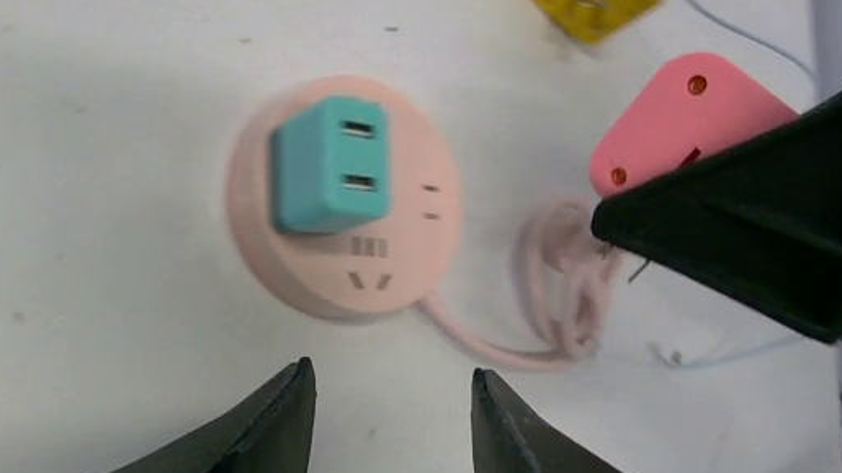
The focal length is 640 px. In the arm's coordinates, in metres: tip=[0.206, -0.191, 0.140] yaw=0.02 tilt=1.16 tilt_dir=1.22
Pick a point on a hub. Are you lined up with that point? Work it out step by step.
Hub: pixel (388, 259)
Spot straight below the gripper: (195, 383)
Offset right in the image: about 0.068 m
Offset up in the image: about 0.054 m
Image right, in the arm's axes = (cos(yaw), sin(yaw)) = (cos(0.02), sin(0.02)) = (1.000, 0.020)
Image up, in the arm's axes = (-sin(yaw), cos(yaw)) = (-0.020, 1.000)
Move = offset right * image right + offset up * image up = 0.068 * (1.000, 0.020) + 0.054 * (-0.020, 1.000) = (0.067, 0.055) m
Goal = tip + move = (0.206, -0.191) + (0.067, 0.055) = (0.273, -0.136) m
Distance to move = sqrt(0.067^2 + 0.055^2) = 0.087 m
Lined up (within 0.02 m)? 0.087 >= 0.02, so no
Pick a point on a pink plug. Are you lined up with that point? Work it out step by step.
Pink plug: pixel (684, 126)
Spot straight below the gripper: (195, 383)
Offset right in the image: about 0.094 m
Offset up in the image: about 0.081 m
Image right, in the arm's axes = (cos(yaw), sin(yaw)) = (cos(0.02), sin(0.02)) = (1.000, 0.020)
Image up, in the arm's axes = (-sin(yaw), cos(yaw)) = (-0.020, 1.000)
Move = offset right * image right + offset up * image up = 0.094 * (1.000, 0.020) + 0.081 * (-0.020, 1.000) = (0.092, 0.083) m
Goal = tip + move = (0.206, -0.191) + (0.092, 0.083) = (0.298, -0.108) m
Distance to move = sqrt(0.092^2 + 0.083^2) = 0.124 m
Lined up (within 0.02 m)? 0.124 >= 0.02, so no
